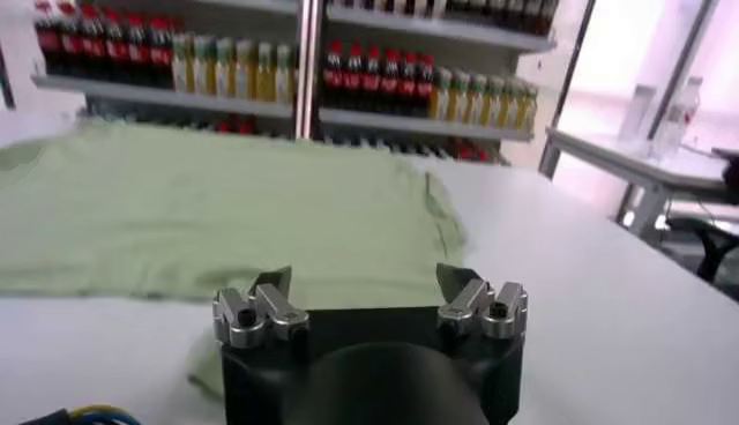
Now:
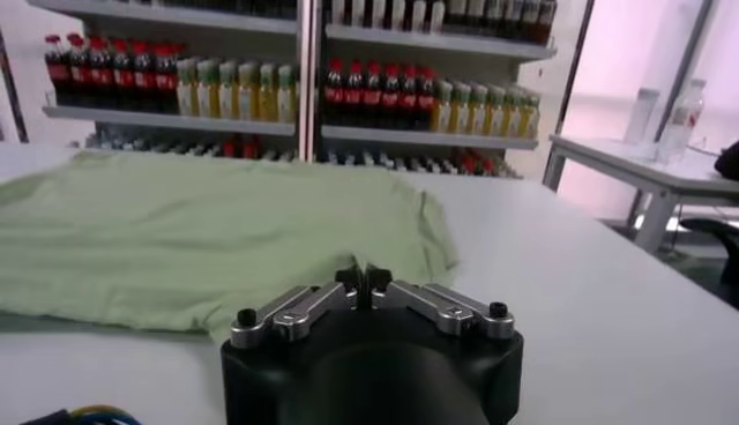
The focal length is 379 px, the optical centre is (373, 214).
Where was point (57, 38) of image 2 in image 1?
[47, 6]
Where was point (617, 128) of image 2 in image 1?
[612, 124]
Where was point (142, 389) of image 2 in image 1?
[155, 356]
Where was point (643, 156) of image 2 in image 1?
[638, 151]
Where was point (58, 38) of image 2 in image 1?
[48, 6]
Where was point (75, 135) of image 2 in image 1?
[65, 107]
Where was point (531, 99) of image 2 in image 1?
[529, 91]
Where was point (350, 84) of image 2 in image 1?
[349, 68]
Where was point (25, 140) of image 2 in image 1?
[13, 107]
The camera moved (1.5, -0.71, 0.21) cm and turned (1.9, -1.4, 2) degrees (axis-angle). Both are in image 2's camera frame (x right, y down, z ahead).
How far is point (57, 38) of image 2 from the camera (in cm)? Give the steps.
In image 1: (47, 6)
Lens distortion: small
With the camera's turn undone = (47, 6) rotated by (-1.9, 1.4, -2) degrees = (61, 37)
Parallax in x = 61 - 57 = 4 px, too small to triangulate
Depth ~ 130.7 cm
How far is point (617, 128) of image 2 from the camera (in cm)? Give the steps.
In image 1: (612, 124)
Lens distortion: small
With the camera's turn undone = (612, 124) rotated by (-1.9, 1.4, -2) degrees = (620, 127)
Parallax in x = 620 - 617 = 3 px, too small to triangulate
Depth ~ 220.2 cm
